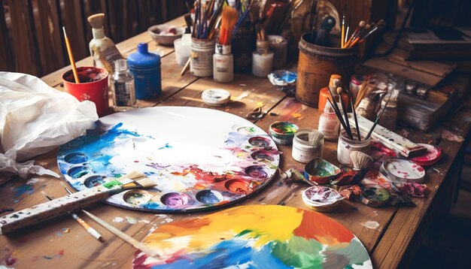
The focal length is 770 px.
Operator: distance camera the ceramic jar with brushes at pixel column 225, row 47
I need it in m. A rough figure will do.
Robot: About 1.7 metres.
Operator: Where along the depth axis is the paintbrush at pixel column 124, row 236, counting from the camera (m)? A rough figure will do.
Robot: About 1.2 metres.
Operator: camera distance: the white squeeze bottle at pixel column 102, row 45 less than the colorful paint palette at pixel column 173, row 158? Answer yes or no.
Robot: No.
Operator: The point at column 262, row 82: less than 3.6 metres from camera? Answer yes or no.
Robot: Yes.
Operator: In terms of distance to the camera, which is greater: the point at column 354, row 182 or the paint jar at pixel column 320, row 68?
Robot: The paint jar at pixel column 320, row 68.
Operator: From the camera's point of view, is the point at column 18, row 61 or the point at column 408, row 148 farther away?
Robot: The point at column 18, row 61.
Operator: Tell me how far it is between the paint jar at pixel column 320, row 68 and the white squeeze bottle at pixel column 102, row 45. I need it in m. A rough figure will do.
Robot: About 0.5 metres.
